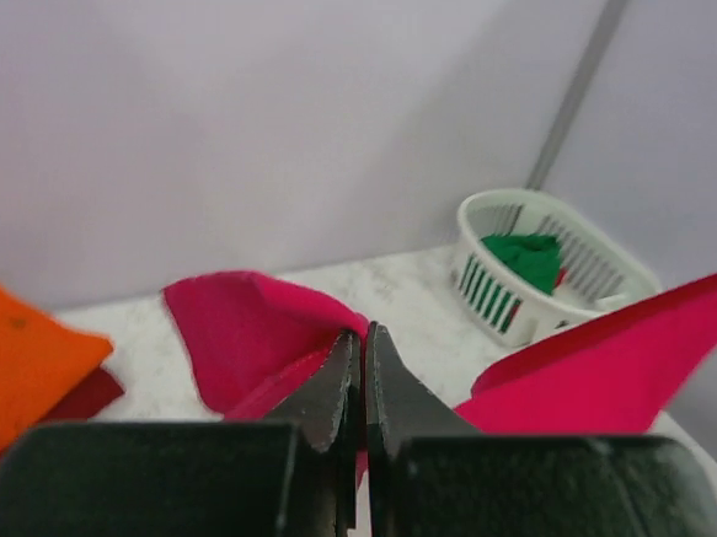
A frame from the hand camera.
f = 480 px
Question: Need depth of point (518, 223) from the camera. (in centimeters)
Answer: 114.7

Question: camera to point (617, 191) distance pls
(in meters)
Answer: 0.961

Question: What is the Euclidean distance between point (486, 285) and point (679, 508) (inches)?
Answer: 35.4

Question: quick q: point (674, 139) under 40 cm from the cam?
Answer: No.

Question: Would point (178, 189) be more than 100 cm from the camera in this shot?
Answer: No.

